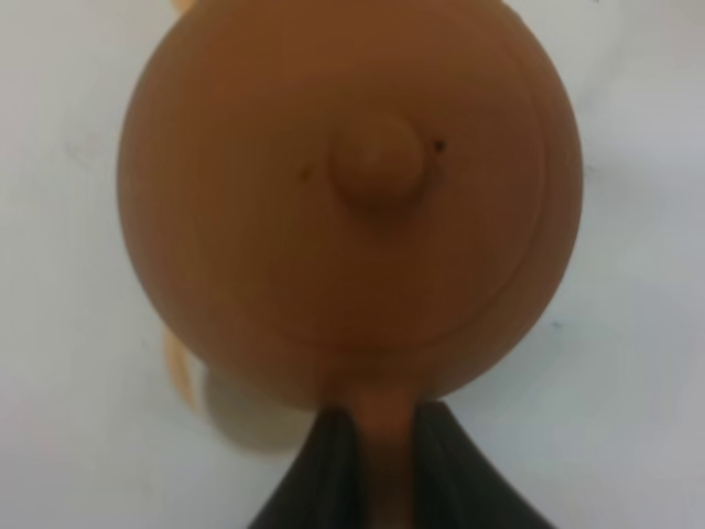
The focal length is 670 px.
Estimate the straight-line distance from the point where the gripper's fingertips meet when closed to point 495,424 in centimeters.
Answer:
19.7

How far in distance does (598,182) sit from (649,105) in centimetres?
4.3

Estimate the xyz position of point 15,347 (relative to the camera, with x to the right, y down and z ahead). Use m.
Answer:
(-0.121, 0.029, 0.243)

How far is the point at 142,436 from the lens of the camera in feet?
0.870

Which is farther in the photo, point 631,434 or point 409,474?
point 631,434

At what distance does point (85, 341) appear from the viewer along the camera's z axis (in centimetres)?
25.3

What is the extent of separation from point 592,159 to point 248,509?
214 millimetres

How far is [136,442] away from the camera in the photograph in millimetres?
265

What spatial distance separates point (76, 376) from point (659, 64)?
28.4 cm

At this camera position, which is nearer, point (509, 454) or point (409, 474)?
point (409, 474)

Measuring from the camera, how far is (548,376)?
0.310 meters

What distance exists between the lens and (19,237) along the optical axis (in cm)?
24.1

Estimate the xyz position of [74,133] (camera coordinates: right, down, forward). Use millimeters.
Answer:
(-101, -47, 244)

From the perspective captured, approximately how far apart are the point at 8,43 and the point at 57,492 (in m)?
0.163

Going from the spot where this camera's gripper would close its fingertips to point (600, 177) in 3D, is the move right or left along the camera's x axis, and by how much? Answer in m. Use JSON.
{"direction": "right", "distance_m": 0.110}

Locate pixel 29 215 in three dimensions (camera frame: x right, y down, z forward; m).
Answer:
(-0.116, -0.018, 0.242)

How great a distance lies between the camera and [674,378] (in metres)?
0.335

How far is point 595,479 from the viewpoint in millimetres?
325

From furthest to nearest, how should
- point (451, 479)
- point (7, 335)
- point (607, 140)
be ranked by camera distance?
1. point (607, 140)
2. point (7, 335)
3. point (451, 479)

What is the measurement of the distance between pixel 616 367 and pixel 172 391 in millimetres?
204

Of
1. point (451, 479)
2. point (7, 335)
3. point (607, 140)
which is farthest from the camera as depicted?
point (607, 140)

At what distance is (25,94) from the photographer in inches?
9.34

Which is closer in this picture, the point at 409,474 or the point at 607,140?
the point at 409,474

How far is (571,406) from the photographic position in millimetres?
315

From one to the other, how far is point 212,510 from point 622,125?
24.6 centimetres

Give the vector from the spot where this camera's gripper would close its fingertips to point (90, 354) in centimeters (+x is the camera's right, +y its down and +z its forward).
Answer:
(-10.2, 0.4, 13.4)

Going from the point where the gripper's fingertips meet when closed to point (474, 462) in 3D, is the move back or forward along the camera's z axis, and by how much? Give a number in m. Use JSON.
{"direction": "back", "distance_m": 0.026}
